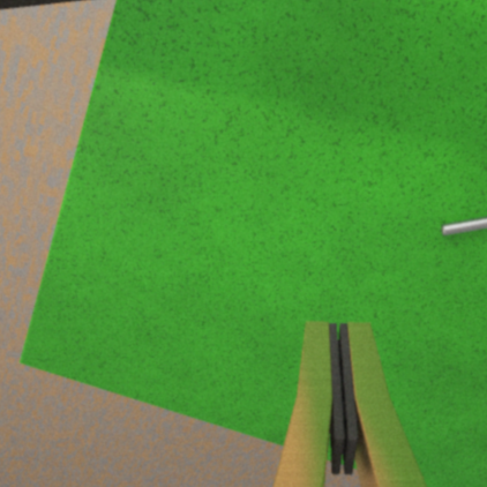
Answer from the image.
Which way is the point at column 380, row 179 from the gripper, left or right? right
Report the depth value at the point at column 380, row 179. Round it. 20 cm
